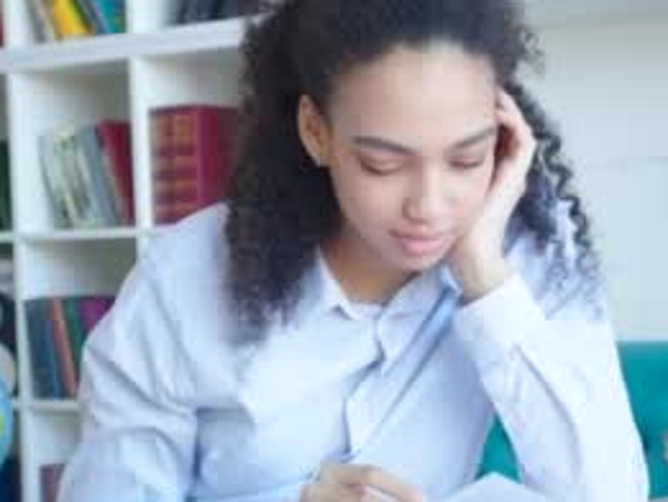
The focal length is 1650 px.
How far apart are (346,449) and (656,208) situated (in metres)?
1.55

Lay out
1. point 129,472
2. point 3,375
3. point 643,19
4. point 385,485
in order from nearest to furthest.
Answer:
1. point 385,485
2. point 129,472
3. point 643,19
4. point 3,375

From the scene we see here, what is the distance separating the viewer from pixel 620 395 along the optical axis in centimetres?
169

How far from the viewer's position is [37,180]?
385 centimetres

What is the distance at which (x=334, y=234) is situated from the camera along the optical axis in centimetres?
184

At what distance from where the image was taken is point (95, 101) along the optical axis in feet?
13.2

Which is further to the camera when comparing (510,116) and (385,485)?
(510,116)

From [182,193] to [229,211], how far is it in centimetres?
168

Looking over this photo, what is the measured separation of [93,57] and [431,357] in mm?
1998

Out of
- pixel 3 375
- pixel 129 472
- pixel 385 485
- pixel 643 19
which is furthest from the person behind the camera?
pixel 3 375

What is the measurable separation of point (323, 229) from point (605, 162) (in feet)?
4.97

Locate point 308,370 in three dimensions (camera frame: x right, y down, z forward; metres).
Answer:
(-0.03, 0.13, 1.75)

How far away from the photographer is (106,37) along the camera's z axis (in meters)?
3.61

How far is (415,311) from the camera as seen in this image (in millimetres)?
1782

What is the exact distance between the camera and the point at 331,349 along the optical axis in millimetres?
1762

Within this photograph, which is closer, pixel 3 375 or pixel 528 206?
pixel 528 206

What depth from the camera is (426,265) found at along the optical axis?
1.67 m

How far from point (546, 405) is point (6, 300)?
2542 millimetres

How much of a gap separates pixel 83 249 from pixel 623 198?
4.53ft

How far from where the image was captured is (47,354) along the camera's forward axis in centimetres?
377

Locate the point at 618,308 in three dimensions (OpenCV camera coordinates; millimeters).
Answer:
(563, 114, 3241)

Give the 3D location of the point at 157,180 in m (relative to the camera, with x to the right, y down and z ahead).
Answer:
(-0.37, -0.15, 3.56)

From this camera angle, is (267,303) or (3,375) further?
(3,375)
